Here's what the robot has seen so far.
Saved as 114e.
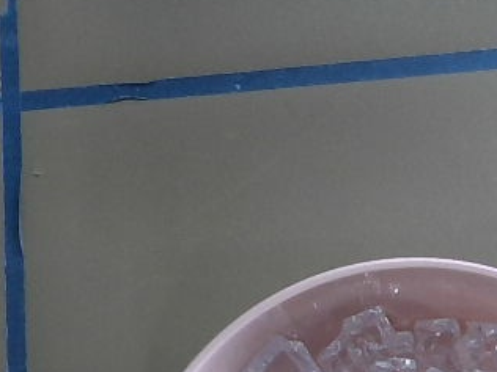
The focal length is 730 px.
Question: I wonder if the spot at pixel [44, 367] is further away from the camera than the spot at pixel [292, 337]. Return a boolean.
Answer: true

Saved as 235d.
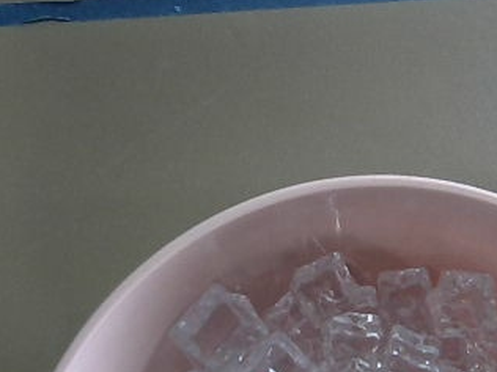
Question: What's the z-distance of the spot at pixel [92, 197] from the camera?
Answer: approx. 31.0 centimetres

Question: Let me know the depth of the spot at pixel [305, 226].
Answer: approx. 23.0 centimetres

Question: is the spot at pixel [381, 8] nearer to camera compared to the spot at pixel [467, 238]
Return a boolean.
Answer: false

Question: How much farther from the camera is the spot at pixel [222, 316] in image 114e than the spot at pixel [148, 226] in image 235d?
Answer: 4.6 centimetres

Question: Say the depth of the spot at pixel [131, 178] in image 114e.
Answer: approx. 36.6 centimetres

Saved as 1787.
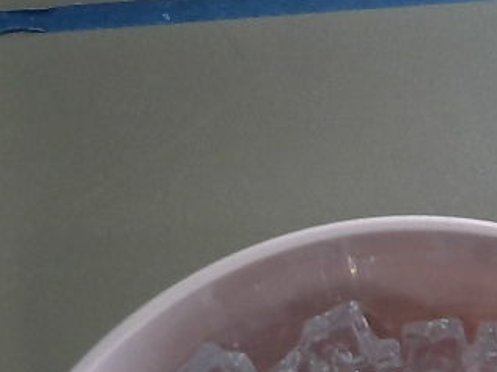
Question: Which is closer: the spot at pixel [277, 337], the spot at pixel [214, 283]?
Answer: the spot at pixel [214, 283]

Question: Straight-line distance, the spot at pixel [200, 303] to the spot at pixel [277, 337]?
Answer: approx. 5.3 centimetres

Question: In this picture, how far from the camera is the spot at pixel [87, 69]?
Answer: approx. 27.7 centimetres

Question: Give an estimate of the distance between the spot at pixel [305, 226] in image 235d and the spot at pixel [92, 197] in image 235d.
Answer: approx. 11.6 centimetres

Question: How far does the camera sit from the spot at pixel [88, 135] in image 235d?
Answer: approx. 31.3 centimetres

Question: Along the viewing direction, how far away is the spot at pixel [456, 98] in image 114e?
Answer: approx. 35.0 centimetres

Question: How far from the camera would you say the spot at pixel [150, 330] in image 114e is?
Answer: approx. 35.6 centimetres

